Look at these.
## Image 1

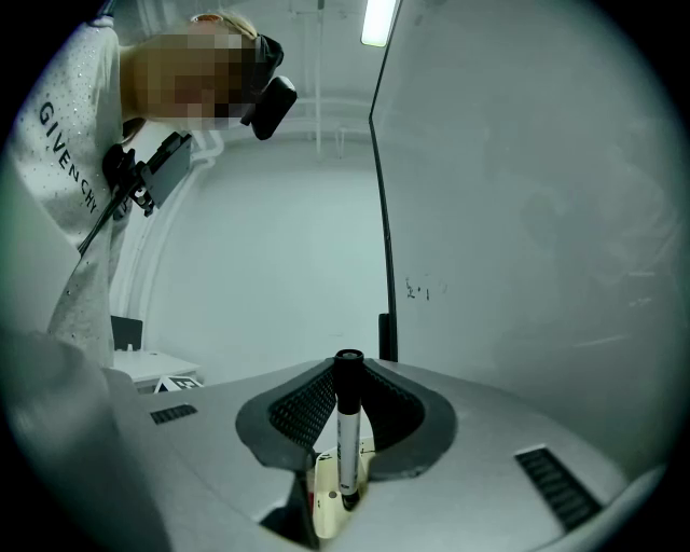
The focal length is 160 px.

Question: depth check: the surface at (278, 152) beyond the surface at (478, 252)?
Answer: Yes.

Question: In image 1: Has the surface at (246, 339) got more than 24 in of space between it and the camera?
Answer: Yes.

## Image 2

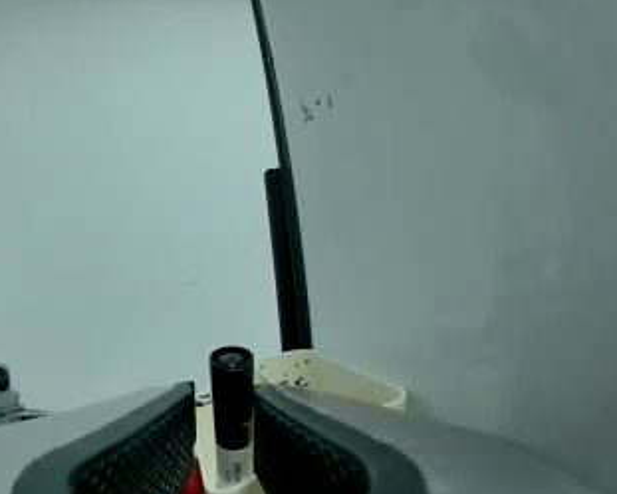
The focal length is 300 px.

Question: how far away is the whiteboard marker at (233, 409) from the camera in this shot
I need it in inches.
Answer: 3.9

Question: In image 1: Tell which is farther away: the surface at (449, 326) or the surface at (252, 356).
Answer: surface at (252, 356)

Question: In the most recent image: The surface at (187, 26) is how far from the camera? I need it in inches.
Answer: 50.7

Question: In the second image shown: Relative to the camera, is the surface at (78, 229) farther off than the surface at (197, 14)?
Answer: No.

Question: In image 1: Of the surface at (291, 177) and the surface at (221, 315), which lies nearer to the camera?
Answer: surface at (221, 315)

